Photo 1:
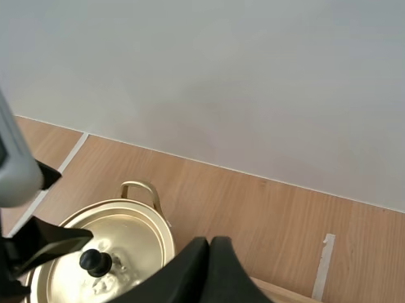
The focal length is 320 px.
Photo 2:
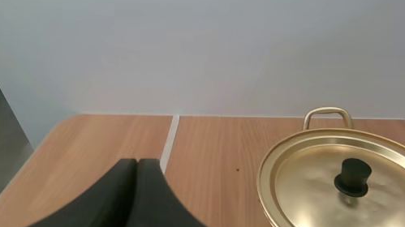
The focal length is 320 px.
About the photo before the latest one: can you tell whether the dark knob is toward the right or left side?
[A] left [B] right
[A] left
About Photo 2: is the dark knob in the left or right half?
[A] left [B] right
[B] right
